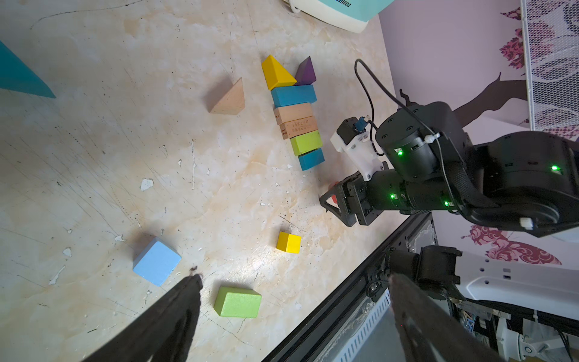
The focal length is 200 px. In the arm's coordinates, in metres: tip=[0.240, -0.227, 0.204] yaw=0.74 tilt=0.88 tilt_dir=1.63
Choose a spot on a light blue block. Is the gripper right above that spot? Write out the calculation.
Light blue block: at (157, 260)
Where the gripper would land: (195, 241)
Offset right in the picture ≈ -0.041 m
Offset up in the picture ≈ -0.010 m
Picture right, in the arm's axes = (cos(yaw), sin(yaw)) = (cos(0.74), sin(0.74)) = (0.738, 0.674)
Picture up, in the arm's axes = (-sin(yaw), cos(yaw)) = (-0.674, 0.738)
Move = offset right × picture right + offset up × picture up = -0.041 × (0.738, 0.674) + (-0.010) × (-0.674, 0.738) = (-0.024, -0.035) m
New position = tip + move = (0.240, -0.227) + (-0.024, -0.035) = (0.216, -0.262) m
Distance to move = √((-0.024)² + (-0.035)²) = 0.042 m
Lined up (within 0.02 m)? 0.042 ≥ 0.02, so no
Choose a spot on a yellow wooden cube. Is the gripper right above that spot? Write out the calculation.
Yellow wooden cube: at (288, 242)
Where the gripper would land: (195, 241)
Offset right in the picture ≈ 0.122 m
Offset up in the picture ≈ -0.007 m
Picture right, in the arm's axes = (cos(yaw), sin(yaw)) = (cos(0.74), sin(0.74)) = (0.738, 0.674)
Picture up, in the arm's axes = (-sin(yaw), cos(yaw)) = (-0.674, 0.738)
Move = offset right × picture right + offset up × picture up = 0.122 × (0.738, 0.674) + (-0.007) × (-0.674, 0.738) = (0.095, 0.077) m
New position = tip + move = (0.240, -0.227) + (0.095, 0.077) = (0.335, -0.150) m
Distance to move = √(0.095² + 0.077²) = 0.122 m
Lined up (within 0.02 m)? 0.122 ≥ 0.02, so no
